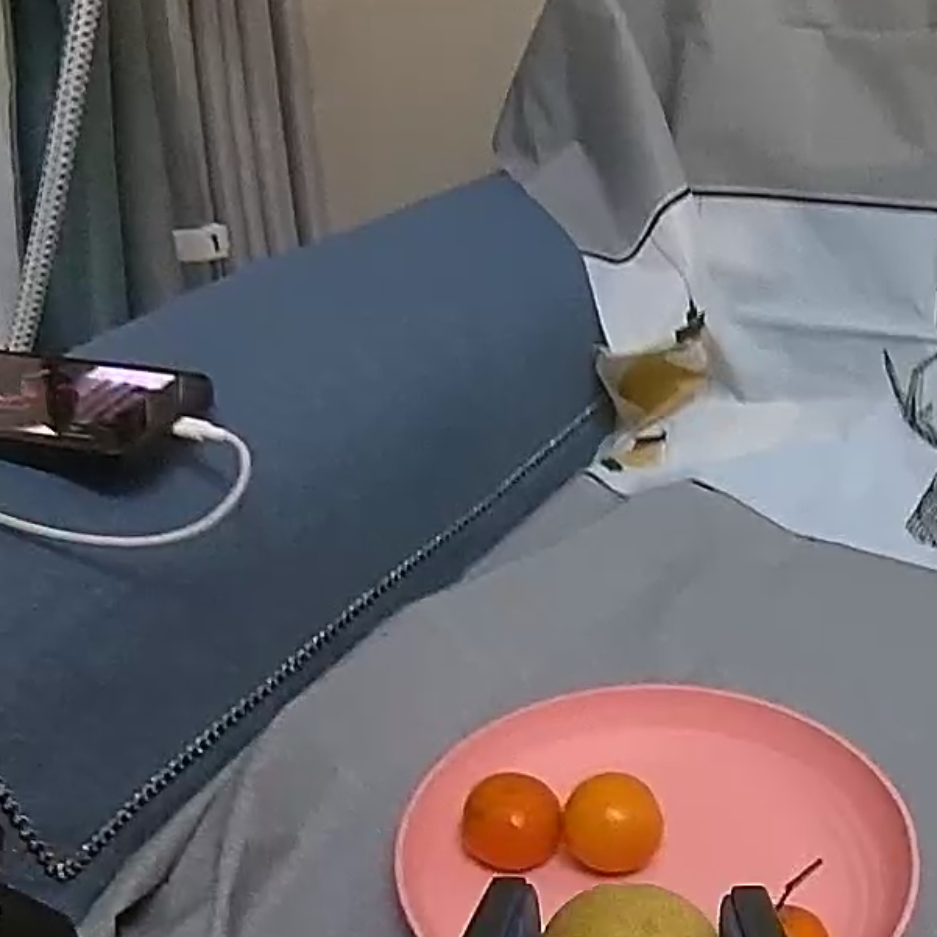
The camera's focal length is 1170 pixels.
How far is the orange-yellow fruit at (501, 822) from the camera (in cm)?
45.4
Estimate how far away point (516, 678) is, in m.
0.56
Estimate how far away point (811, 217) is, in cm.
75.9
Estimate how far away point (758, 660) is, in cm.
58.8
